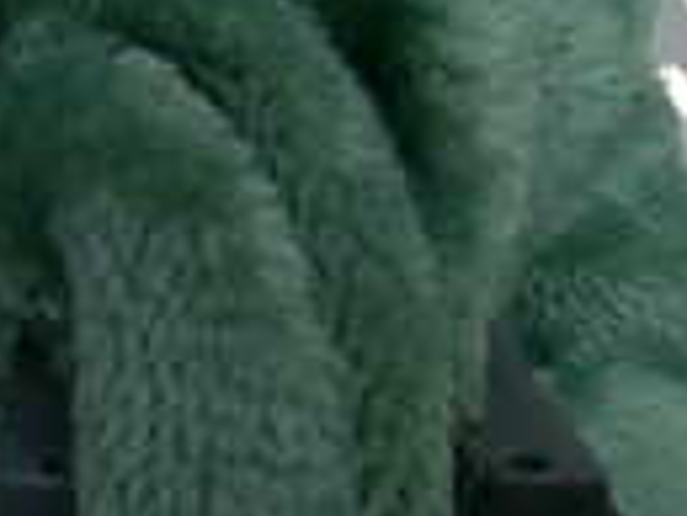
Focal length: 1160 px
How far into the scene is the spot at (599, 114), counting from the camera, in inches? Answer in JSON.

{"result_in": 4.2}

Locate a green plush cloth and estimate the distance from the camera (inches). Answer in JSON.

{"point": [252, 215], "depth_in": 2.7}

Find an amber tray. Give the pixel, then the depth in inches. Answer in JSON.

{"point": null, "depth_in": null}

Along the viewing direction, how far away is the spot at (274, 412), in inches? Answer in JSON.

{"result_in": 2.6}

